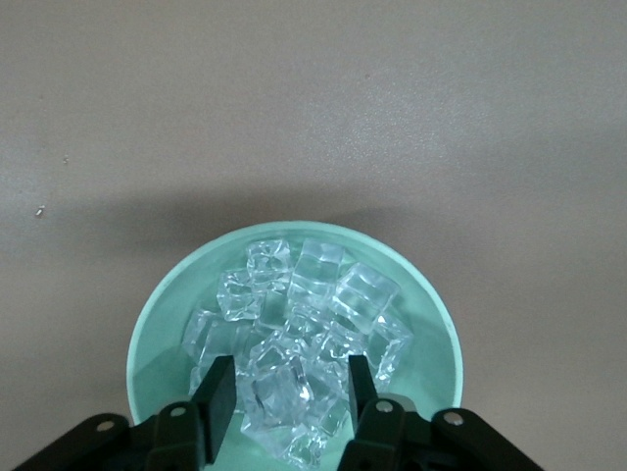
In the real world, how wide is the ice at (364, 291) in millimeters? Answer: around 23mm
